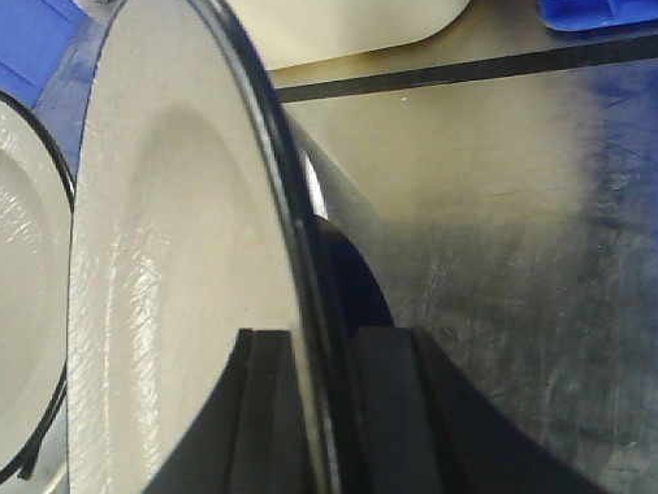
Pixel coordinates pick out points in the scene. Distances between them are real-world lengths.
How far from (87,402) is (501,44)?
1.025ft

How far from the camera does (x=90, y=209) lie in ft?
0.774

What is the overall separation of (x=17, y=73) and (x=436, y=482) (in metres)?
0.827

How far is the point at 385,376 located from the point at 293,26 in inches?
16.00

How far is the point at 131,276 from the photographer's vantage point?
23.0cm

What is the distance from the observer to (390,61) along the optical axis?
0.450 meters

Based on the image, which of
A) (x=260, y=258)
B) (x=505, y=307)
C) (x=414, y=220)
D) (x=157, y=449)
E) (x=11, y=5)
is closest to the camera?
(x=260, y=258)

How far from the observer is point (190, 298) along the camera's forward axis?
0.678 feet

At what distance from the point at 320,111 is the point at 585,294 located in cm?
24.3

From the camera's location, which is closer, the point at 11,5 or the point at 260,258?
the point at 260,258

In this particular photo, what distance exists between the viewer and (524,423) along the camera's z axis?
0.943 ft

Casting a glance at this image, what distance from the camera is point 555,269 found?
1.019 feet

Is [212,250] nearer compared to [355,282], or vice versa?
[212,250]

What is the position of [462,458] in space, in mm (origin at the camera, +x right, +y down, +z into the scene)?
(16, 25, 79)

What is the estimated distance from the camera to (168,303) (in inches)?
8.63

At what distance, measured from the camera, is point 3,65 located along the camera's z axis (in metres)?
0.755

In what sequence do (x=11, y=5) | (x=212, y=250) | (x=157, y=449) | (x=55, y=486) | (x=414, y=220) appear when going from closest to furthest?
1. (x=212, y=250)
2. (x=157, y=449)
3. (x=414, y=220)
4. (x=55, y=486)
5. (x=11, y=5)

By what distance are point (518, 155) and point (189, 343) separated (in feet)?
0.732

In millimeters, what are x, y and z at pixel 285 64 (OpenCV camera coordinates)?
(-36, -149, 515)

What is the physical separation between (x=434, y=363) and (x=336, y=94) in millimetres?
386

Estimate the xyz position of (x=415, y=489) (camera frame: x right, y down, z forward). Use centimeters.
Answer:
(1.0, 2.9, 8.0)

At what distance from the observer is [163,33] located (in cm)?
16.3

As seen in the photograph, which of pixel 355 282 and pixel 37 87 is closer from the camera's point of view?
pixel 355 282
